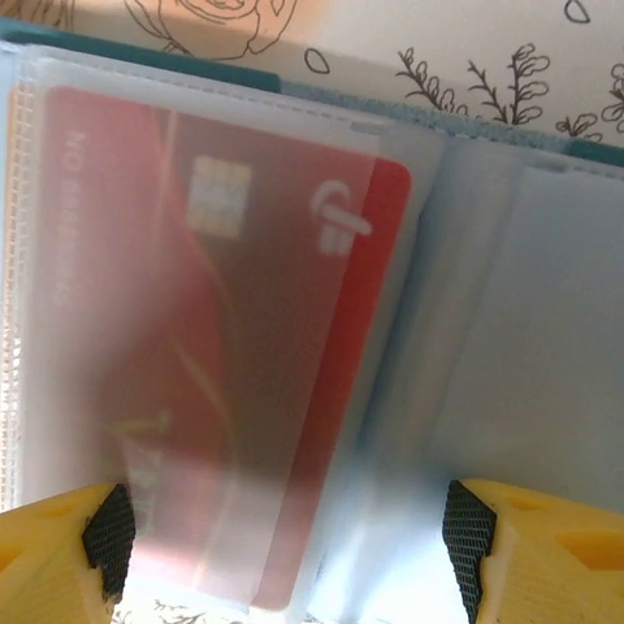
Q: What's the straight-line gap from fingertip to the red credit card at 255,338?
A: 3.3 cm
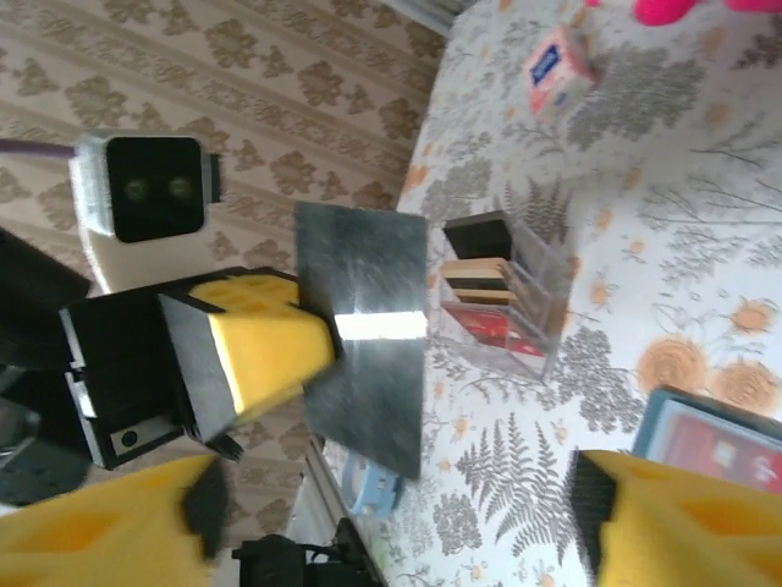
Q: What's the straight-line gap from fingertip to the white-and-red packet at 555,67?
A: 41.8 cm
